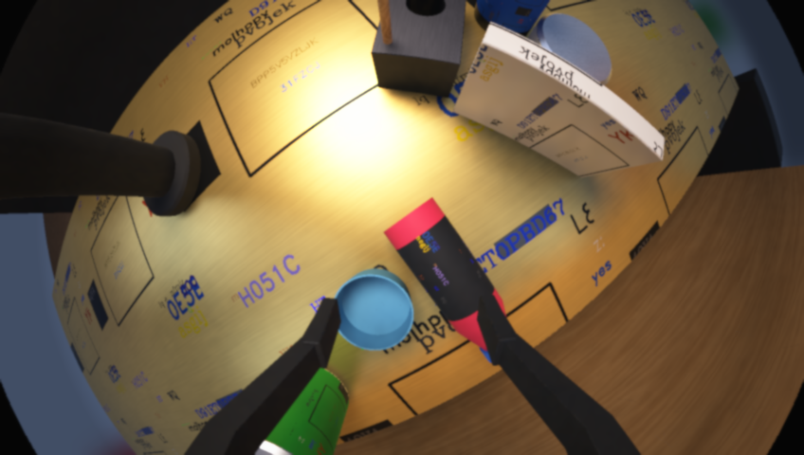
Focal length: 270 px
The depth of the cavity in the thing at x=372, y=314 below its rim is 1 inch.
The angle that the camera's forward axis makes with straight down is 2 deg.
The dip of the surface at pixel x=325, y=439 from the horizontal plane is 90 deg.
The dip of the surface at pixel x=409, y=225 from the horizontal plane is 9 deg.
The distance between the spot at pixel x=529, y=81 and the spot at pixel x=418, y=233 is 4 inches.
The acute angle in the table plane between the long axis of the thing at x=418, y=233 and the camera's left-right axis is 54 deg.
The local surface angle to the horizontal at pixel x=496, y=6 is 90 deg.
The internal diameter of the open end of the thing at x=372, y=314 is 2 inches.
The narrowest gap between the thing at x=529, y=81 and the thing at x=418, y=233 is 3 inches.
